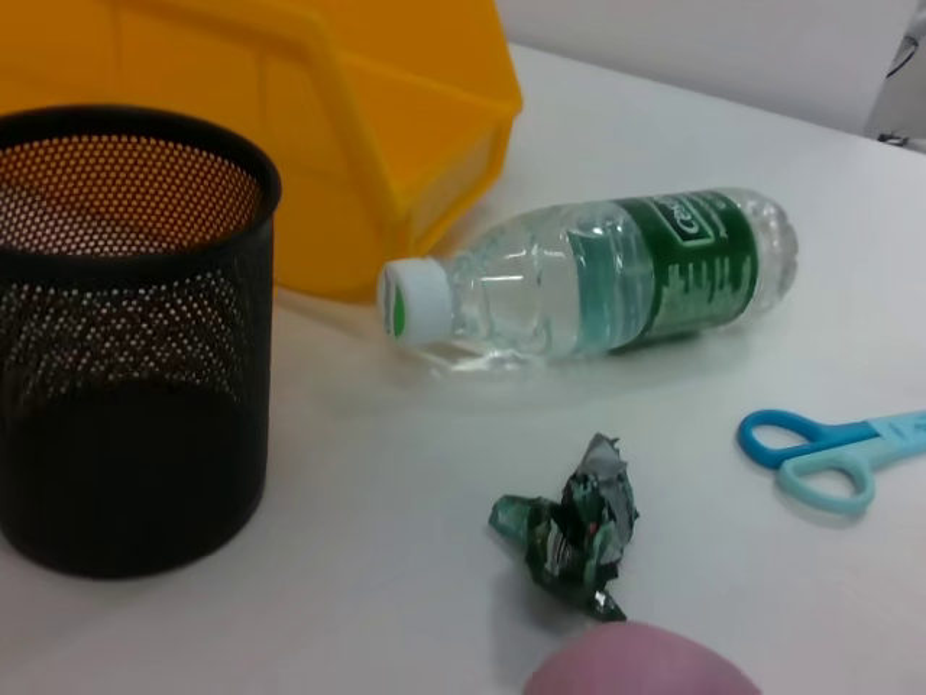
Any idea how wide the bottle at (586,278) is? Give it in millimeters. 57 millimeters
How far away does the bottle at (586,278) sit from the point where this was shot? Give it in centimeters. 33 centimeters
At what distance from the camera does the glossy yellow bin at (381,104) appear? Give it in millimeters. 429 millimeters
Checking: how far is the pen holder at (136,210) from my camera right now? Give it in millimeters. 257 millimeters
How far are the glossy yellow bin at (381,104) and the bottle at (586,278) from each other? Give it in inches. 6 inches
